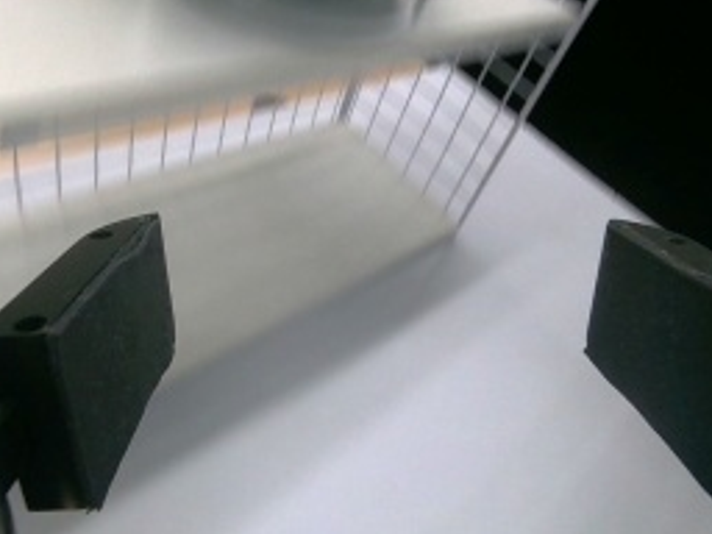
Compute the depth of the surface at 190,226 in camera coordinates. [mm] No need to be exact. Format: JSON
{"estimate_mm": 412}
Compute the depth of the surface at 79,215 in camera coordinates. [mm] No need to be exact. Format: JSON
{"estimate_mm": 388}
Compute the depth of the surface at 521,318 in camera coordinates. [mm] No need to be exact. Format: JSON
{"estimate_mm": 478}
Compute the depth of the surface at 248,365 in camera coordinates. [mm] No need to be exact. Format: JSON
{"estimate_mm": 370}
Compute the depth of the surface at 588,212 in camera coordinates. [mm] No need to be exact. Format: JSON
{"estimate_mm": 616}
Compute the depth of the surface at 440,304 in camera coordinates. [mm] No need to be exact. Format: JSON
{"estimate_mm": 460}
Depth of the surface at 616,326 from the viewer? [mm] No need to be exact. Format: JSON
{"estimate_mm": 101}
